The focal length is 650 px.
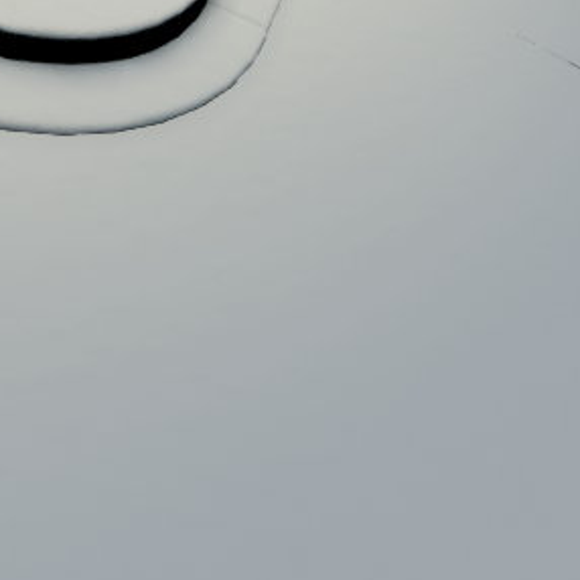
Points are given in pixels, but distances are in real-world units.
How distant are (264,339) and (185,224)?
0.75m

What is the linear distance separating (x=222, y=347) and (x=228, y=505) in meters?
0.77

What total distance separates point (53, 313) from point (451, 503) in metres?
2.16

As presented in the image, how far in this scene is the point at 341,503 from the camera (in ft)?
10.2

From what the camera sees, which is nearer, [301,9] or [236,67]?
[236,67]

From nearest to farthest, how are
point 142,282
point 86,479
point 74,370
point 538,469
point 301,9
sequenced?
1. point 86,479
2. point 74,370
3. point 142,282
4. point 538,469
5. point 301,9

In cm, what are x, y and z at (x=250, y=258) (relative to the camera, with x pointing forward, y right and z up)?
(354, -20, 16)

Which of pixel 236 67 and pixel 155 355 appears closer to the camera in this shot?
pixel 155 355

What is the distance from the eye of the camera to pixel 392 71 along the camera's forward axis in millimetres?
4522

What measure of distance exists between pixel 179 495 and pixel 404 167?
2.46 m

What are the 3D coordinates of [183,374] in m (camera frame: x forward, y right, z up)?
(3.15, -0.50, -0.41)

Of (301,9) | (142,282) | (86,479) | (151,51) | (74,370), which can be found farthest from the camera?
(301,9)

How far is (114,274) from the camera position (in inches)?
129

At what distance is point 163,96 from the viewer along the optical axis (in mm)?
3735

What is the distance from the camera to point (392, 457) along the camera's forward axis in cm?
327

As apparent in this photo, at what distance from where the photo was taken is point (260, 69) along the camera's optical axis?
415 cm

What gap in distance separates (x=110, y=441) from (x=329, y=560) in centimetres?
114

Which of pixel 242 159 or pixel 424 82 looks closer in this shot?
pixel 242 159

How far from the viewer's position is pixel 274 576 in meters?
2.87

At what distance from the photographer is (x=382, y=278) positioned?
12.3 ft

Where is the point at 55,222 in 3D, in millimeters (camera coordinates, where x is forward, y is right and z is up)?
(3306, -1119, 321)

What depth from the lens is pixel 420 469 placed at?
10.8 ft

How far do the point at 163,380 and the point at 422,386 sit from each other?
139 centimetres
